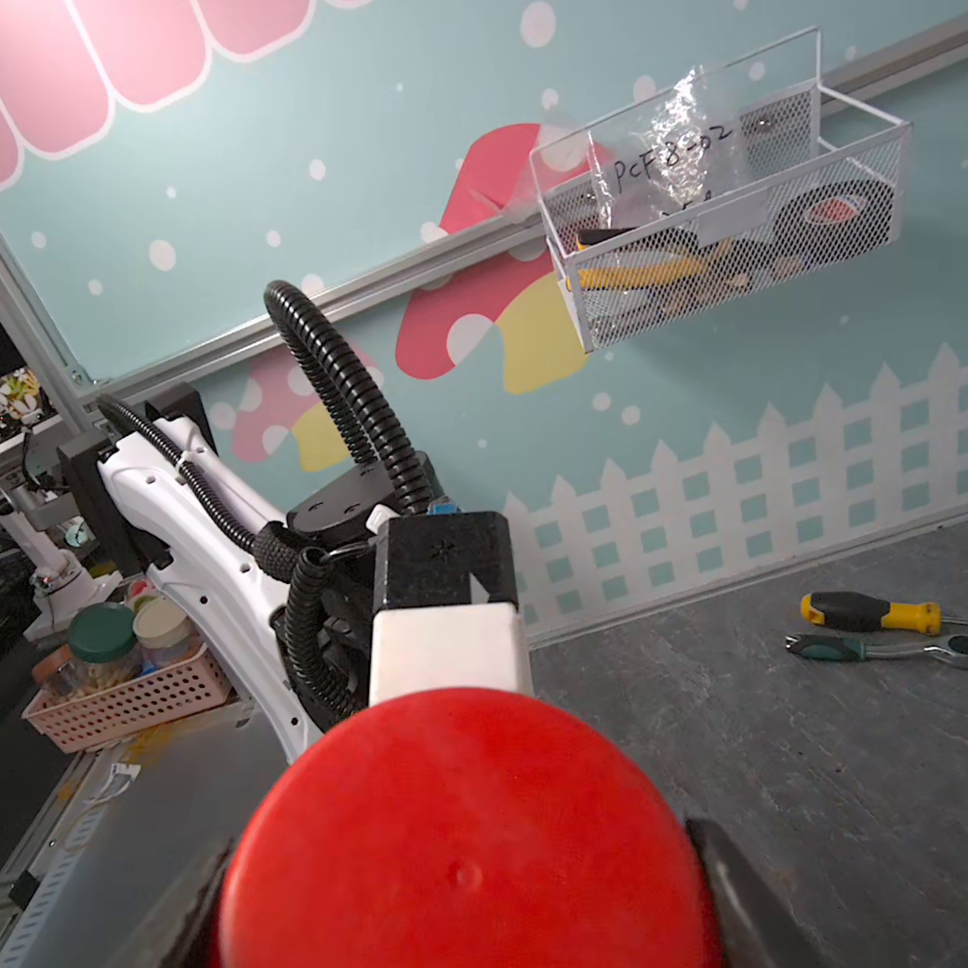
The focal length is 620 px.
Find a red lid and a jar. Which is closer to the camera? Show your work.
Red lid: pixel (471, 948), depth ≈ 7.6 cm
Jar: pixel (105, 649), depth ≈ 80.9 cm
Compare the depths: 7.6 < 80.9
Closer to the camera: red lid
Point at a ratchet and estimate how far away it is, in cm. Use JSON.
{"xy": [967, 653], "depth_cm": 52.0}
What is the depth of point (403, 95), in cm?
57.2
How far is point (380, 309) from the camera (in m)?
0.653
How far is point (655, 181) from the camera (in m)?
0.532
